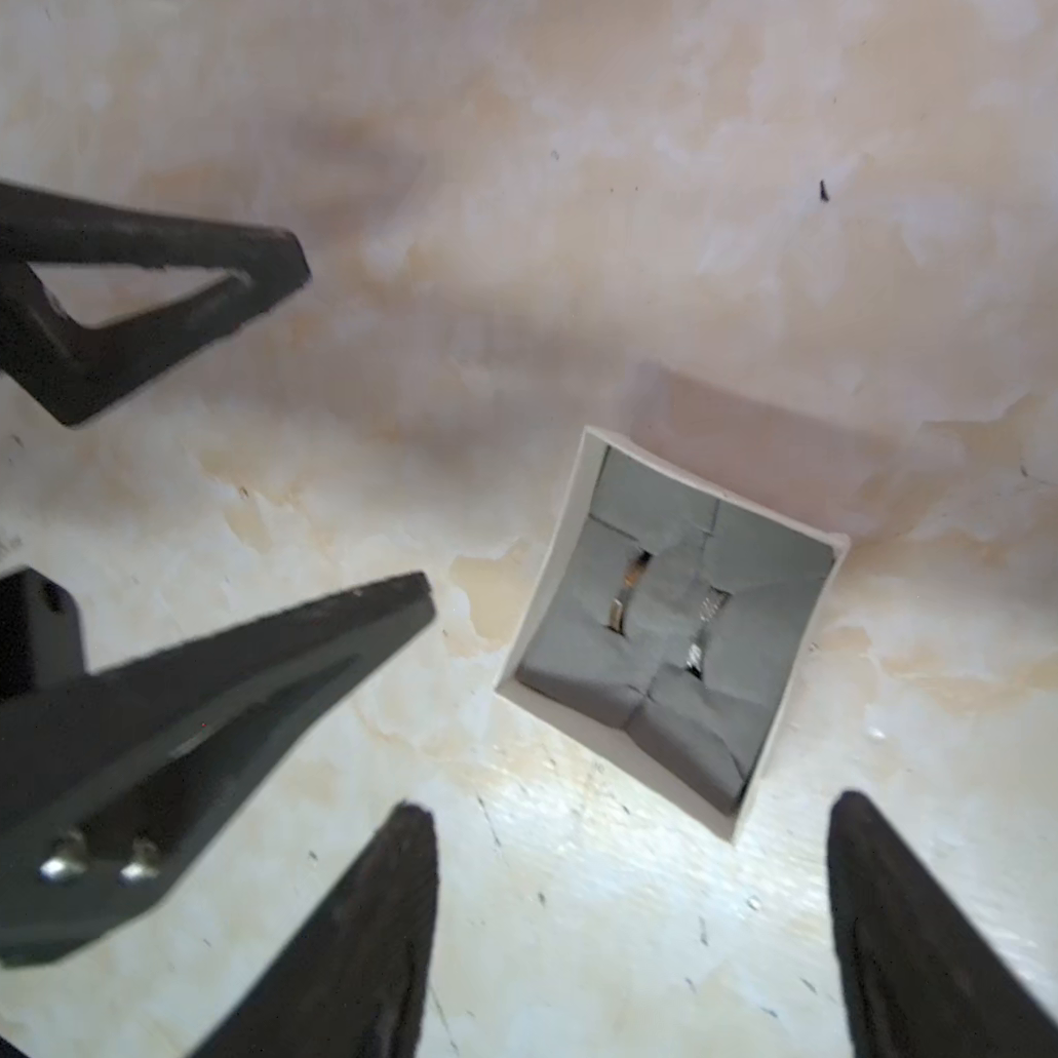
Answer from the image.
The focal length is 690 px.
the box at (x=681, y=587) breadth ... 8.0 cm
